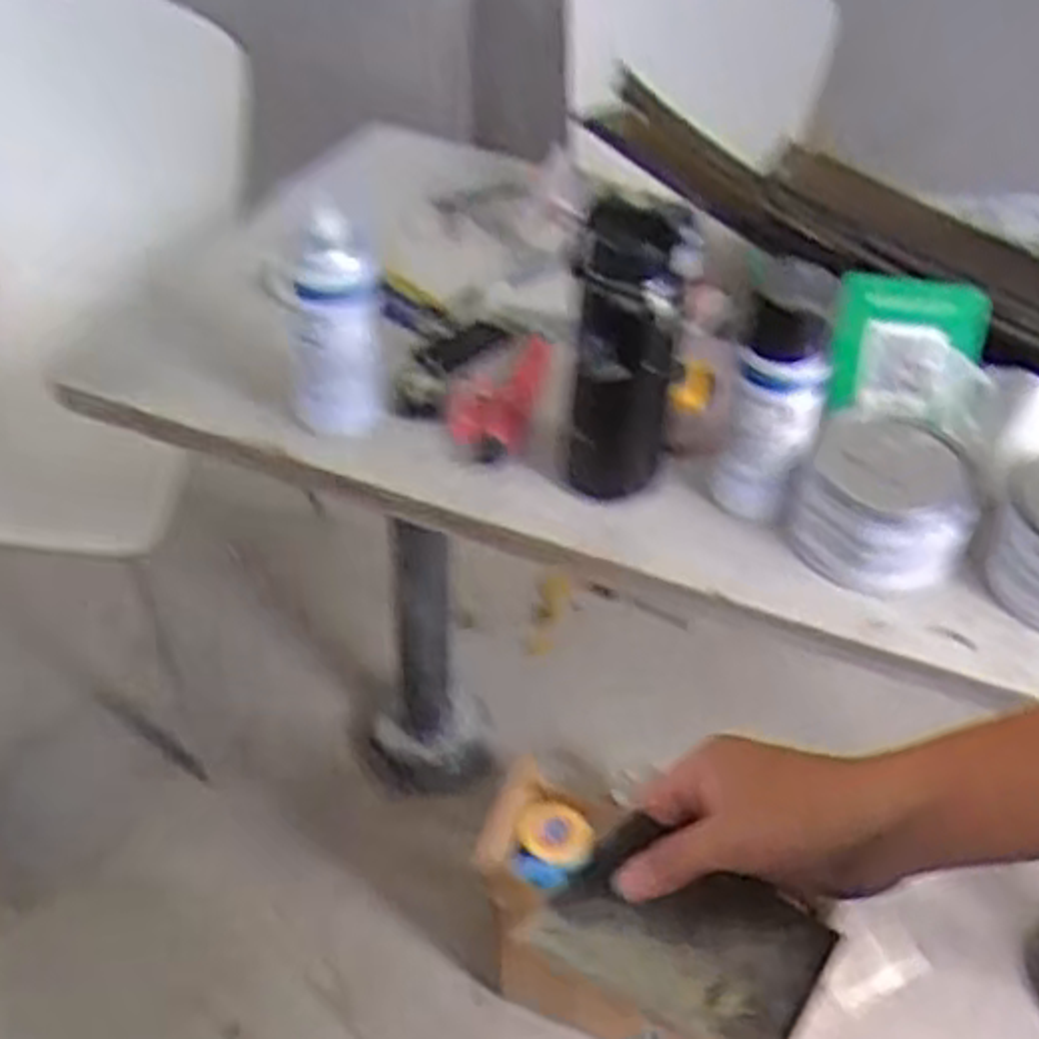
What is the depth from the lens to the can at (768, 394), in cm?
92.0
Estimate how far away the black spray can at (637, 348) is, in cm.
90.0
